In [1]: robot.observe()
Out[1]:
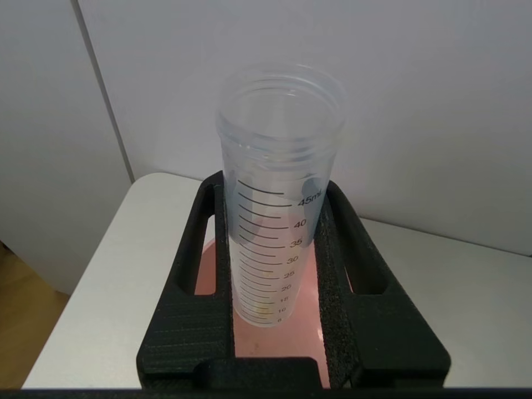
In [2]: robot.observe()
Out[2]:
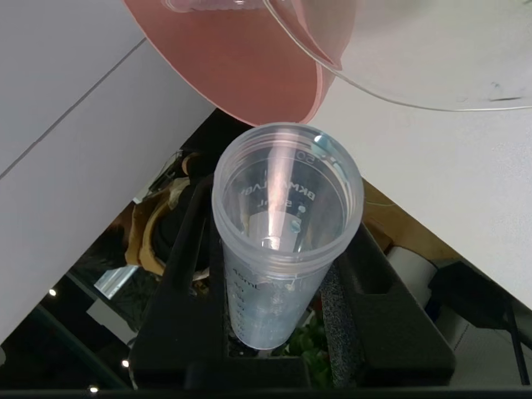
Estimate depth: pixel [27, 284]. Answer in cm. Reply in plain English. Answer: Maybe 49.8 cm.
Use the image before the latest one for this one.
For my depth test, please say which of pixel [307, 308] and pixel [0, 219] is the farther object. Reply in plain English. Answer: Pixel [0, 219], I'd say.
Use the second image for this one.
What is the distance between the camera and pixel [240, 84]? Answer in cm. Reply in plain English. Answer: That's 24.6 cm.
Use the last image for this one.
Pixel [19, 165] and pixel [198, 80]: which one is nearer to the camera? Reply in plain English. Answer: It's pixel [198, 80].
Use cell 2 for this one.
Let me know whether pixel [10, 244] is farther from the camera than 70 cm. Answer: No.
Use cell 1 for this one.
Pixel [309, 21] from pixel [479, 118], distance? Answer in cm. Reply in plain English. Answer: Close to 12.9 cm.
